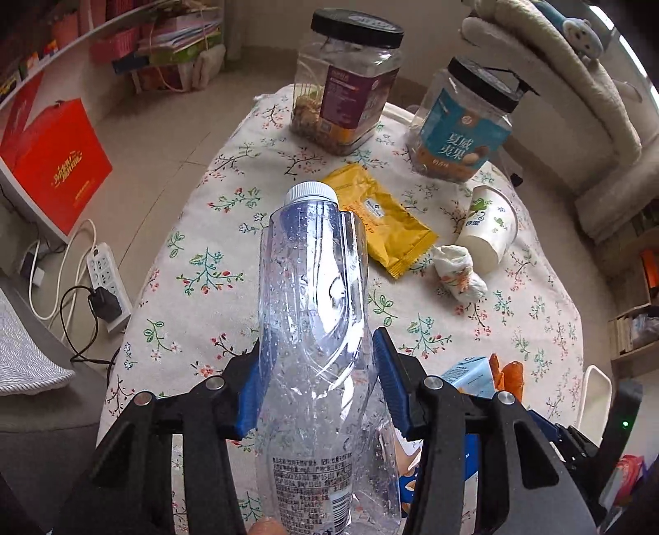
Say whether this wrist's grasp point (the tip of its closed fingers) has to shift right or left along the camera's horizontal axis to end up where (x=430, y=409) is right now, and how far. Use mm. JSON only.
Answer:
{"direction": "right", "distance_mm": 33}

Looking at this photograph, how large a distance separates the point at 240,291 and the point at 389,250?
0.462 feet

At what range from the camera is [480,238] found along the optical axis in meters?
0.216

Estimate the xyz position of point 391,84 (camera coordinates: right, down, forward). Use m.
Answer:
(0.080, -0.223, 0.232)

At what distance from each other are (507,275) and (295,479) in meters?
0.330

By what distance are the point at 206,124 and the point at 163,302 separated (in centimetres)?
72.9

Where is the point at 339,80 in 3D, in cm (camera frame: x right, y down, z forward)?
(1.5, -18.7, 19.4)

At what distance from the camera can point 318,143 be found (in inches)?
11.17

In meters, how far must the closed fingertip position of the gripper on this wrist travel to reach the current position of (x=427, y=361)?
0.132

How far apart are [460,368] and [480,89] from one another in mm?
279

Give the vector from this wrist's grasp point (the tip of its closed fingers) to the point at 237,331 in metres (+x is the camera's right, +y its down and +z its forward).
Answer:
(-0.070, 0.012, 0.062)

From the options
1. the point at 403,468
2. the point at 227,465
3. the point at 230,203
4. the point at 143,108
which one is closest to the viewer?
the point at 227,465

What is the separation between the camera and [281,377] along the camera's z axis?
8.7cm

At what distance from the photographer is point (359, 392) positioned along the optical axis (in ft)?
0.285

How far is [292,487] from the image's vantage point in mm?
64

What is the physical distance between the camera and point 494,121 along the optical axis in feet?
0.653

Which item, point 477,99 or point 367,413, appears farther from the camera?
point 477,99

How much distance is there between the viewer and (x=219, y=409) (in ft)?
0.215

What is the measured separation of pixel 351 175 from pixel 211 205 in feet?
0.492

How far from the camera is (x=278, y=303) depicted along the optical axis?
0.340ft

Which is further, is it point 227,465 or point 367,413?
point 367,413

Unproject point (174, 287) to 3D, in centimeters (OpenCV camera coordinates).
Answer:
(-13.0, 1.3, 19.3)

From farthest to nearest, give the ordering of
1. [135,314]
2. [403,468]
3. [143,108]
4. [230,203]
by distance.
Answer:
[143,108], [230,203], [135,314], [403,468]

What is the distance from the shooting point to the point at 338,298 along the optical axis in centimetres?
10.5

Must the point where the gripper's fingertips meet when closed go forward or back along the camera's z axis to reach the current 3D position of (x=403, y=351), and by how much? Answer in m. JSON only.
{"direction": "forward", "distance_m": 0.079}

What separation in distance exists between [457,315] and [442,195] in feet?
0.504

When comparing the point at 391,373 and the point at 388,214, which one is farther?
the point at 388,214
